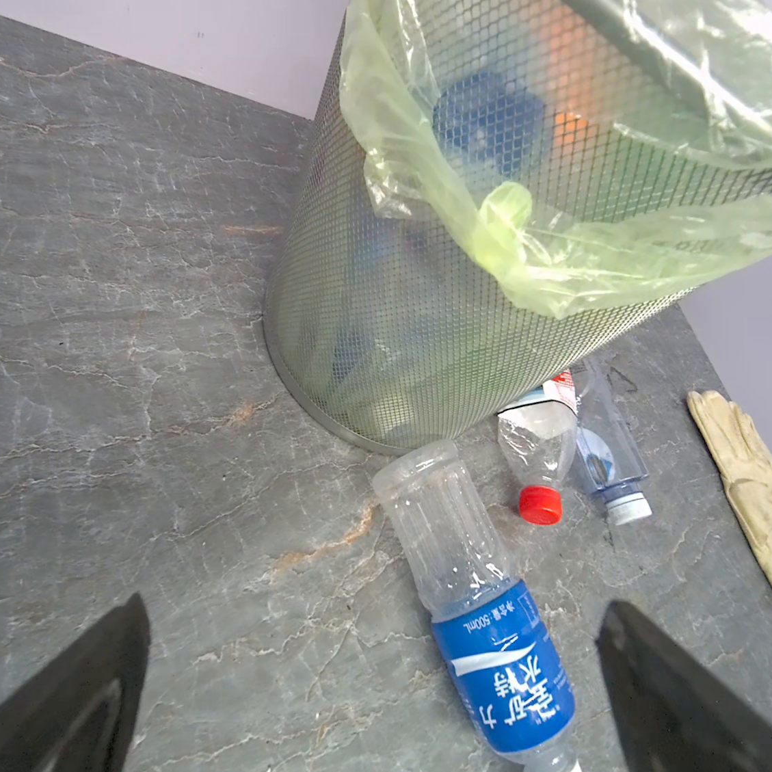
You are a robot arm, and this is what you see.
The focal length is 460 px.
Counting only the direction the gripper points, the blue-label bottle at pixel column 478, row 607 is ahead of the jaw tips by 12.6 cm.
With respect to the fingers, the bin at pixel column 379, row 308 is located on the right.
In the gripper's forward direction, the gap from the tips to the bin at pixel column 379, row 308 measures 17.8 cm.
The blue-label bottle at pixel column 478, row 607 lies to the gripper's right.
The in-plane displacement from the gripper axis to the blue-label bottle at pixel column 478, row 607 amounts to 7.3 cm right and 15.5 cm down.
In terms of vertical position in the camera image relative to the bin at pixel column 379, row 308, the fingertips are further down.
